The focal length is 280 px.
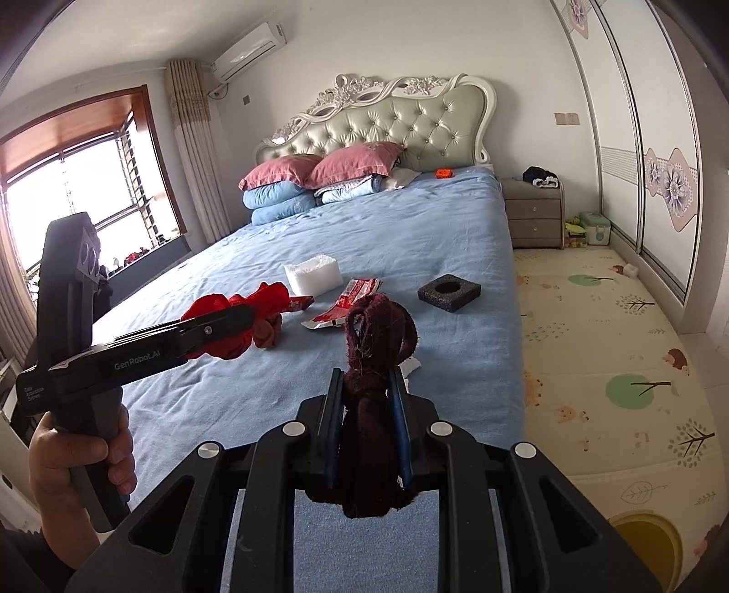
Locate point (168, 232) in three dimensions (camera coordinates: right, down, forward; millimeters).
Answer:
(-1923, -735, 2220)

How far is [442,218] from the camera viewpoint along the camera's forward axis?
2.424 feet

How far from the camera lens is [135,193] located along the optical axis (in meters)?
2.07

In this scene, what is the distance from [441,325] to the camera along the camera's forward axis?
13.36 inches

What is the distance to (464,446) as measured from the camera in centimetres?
6.9

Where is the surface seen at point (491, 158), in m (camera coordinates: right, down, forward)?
(0.925, -1.062, 1.655)

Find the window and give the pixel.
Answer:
(86,192)

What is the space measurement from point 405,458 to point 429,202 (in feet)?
3.38

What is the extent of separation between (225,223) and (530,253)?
8.238ft

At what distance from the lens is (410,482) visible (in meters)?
0.07

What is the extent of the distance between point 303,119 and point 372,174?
1.03m

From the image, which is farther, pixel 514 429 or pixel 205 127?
pixel 205 127

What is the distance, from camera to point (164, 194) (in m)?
1.93

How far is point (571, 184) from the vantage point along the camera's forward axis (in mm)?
1478

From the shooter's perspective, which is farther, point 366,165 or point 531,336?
point 366,165

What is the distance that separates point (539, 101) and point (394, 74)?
1078 millimetres

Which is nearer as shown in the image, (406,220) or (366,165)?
(406,220)

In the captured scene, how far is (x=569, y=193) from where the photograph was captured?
1519 mm
